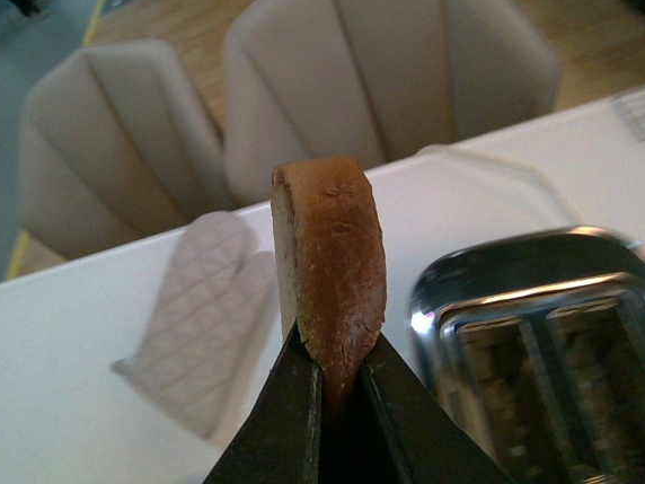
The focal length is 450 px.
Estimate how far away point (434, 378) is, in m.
0.270
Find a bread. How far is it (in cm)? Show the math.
Location: (326, 229)
Opposite edges: (320, 159), (344, 402)
Size in pixels = sqrt((344 - 320)^2 + (402 - 159)^2) = 244 px
Actual size: about 5.0 cm
Depth = focal length * actual size / size in pixels = 450 * 5.0 / 244 = 9.2 cm
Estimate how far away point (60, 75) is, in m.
0.781
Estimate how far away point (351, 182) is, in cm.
9.4
